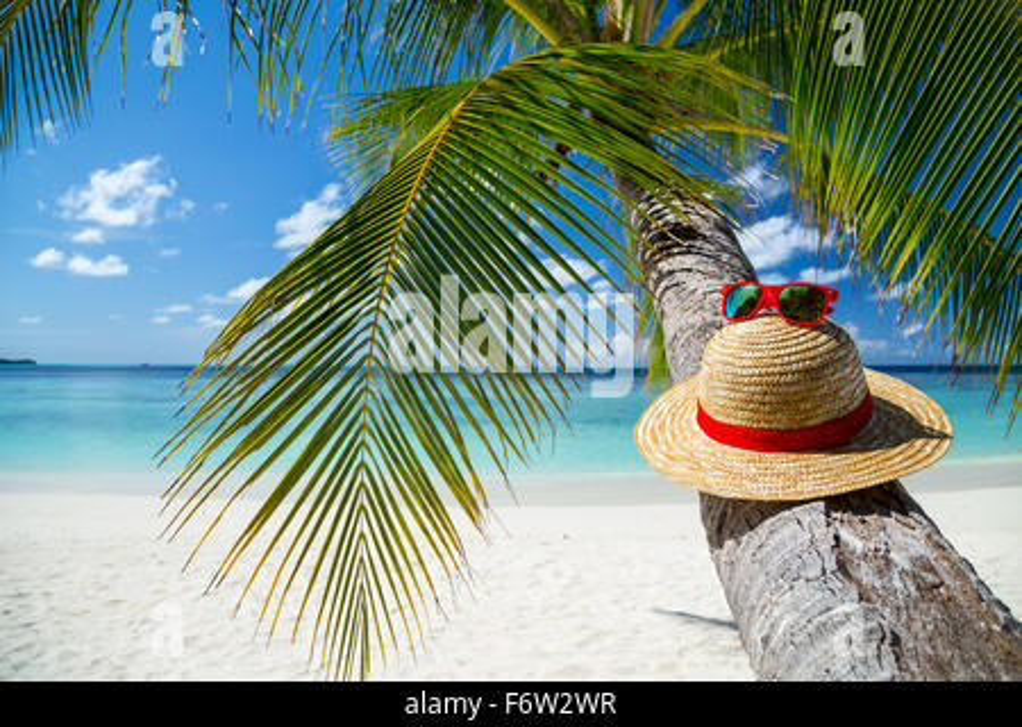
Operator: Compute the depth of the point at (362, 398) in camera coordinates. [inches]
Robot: 27.1 in
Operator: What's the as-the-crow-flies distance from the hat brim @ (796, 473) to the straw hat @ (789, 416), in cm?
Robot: 7.0 cm
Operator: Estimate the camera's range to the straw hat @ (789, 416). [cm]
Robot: 79.4 cm
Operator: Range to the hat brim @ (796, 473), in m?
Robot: 0.758 m
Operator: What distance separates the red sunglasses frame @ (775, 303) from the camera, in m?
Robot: 0.866 m
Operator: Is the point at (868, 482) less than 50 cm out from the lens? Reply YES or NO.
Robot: NO
